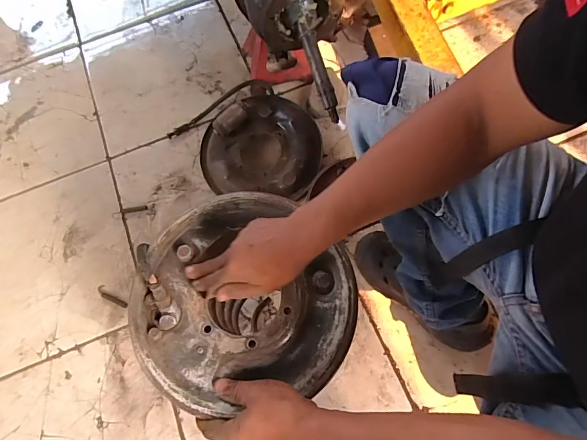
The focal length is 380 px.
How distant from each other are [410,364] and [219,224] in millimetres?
461

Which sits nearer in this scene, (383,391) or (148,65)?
(383,391)

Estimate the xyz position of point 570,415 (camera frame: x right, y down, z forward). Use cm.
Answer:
(24.7, 17.5, 34.3)

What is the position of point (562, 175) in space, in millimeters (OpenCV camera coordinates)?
(312, -51, 446)

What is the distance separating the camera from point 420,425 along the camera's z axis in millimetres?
328

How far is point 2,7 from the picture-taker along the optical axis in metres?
1.112

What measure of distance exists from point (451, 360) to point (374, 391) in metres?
0.155

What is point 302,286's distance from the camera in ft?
1.588

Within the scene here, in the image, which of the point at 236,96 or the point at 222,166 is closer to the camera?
the point at 222,166

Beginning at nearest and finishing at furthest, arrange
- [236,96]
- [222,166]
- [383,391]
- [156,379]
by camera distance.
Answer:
[156,379]
[383,391]
[222,166]
[236,96]

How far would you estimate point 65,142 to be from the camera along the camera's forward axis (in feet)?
3.110

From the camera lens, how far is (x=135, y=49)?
1024 mm

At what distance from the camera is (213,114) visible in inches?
37.55

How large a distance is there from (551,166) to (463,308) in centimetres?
26.0

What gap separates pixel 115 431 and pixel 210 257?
47.2cm

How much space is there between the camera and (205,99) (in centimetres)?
97.2

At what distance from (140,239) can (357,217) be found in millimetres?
602

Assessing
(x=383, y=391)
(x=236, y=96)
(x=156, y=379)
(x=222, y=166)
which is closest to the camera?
(x=156, y=379)

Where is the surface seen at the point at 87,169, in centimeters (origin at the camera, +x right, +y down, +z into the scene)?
(-49.2, -12.0, 91.6)

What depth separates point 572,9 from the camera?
9.08 inches

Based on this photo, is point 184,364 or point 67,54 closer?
point 184,364

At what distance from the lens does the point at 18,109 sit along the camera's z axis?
98.0 centimetres

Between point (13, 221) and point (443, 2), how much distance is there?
107.3cm
